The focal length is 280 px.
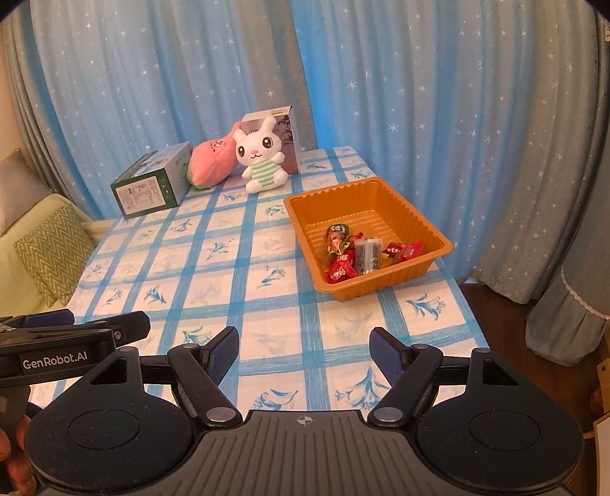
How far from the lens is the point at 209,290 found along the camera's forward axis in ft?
1.61

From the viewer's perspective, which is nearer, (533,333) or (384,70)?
(384,70)

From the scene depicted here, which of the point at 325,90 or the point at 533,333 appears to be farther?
the point at 533,333

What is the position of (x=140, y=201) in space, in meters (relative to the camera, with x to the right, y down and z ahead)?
(-0.486, -0.187, 0.734)

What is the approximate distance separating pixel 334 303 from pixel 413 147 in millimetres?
709

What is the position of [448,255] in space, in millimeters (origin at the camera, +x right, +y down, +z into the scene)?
(653, -39, 1177)

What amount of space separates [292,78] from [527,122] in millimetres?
864

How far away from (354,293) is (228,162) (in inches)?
22.77

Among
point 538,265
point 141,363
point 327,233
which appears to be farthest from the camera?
point 538,265

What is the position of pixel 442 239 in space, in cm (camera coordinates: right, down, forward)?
(21.2, -3.8, 40.3)

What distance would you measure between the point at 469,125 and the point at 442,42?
311 mm

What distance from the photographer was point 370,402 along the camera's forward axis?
0.31 m

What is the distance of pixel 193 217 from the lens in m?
0.70

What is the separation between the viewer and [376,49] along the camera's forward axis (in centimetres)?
67.2

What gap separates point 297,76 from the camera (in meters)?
0.77

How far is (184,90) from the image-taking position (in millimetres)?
865

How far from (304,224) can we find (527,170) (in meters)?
0.96

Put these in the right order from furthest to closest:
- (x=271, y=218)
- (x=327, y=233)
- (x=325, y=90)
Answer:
1. (x=325, y=90)
2. (x=271, y=218)
3. (x=327, y=233)

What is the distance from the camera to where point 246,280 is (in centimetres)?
49.9

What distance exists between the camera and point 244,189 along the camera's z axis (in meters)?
0.77

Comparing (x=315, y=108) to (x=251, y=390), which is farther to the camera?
(x=315, y=108)

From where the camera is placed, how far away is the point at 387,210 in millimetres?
548

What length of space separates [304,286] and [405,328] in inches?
6.99
